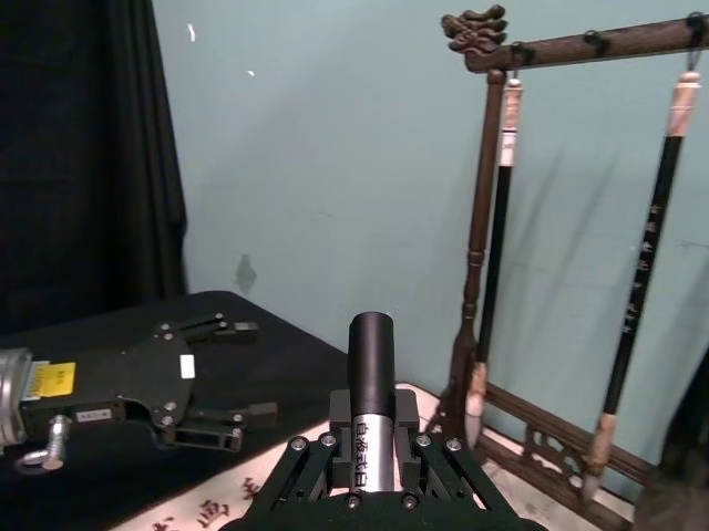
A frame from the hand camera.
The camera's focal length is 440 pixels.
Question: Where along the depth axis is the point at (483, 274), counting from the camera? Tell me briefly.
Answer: Roughly 381 mm.

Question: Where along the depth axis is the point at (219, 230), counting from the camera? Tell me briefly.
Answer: Roughly 780 mm.

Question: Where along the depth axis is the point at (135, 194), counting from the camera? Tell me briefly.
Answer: Roughly 817 mm.

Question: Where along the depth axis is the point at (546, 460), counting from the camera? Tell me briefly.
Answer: Roughly 302 mm.

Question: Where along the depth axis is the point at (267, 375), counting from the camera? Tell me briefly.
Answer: Roughly 525 mm.

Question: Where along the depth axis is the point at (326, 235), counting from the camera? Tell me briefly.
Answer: Roughly 580 mm.

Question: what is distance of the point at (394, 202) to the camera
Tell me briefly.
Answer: Estimated at 489 mm.

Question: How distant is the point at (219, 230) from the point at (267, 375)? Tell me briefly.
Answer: Approximately 349 mm.

